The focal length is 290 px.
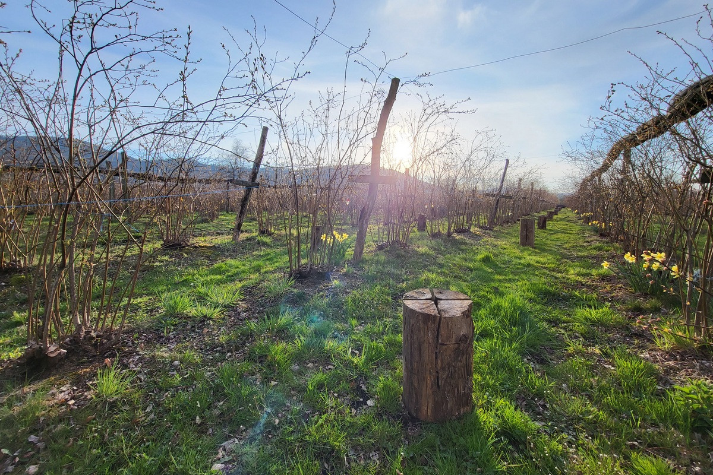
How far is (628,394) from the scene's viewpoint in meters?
2.00

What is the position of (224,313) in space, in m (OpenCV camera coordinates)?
(-1.49, 0.86, 3.22)

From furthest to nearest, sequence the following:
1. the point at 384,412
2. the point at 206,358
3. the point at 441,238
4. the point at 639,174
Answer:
the point at 441,238 > the point at 639,174 > the point at 206,358 > the point at 384,412

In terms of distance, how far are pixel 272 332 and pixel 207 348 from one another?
1.89ft

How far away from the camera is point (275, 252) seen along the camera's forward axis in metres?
6.19

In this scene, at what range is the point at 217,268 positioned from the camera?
4.91 meters

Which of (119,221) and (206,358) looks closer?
(119,221)

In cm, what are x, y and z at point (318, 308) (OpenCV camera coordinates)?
(-45, 85, 345)

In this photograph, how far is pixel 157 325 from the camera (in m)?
2.88

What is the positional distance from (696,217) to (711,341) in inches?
49.1

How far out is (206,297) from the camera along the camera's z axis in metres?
3.59

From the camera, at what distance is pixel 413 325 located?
1.79 metres

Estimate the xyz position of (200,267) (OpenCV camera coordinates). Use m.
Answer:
(-2.72, 0.52, 5.01)

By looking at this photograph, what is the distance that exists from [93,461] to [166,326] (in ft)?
4.71

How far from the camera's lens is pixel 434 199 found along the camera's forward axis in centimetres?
1121

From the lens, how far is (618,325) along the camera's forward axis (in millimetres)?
2998

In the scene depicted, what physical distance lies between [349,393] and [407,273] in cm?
303

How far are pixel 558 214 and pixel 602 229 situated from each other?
1964cm

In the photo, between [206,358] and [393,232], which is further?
[393,232]

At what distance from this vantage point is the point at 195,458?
158cm

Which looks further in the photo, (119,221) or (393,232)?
(393,232)

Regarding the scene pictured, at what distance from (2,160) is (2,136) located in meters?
0.95

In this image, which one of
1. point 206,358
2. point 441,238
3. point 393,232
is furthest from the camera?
point 441,238
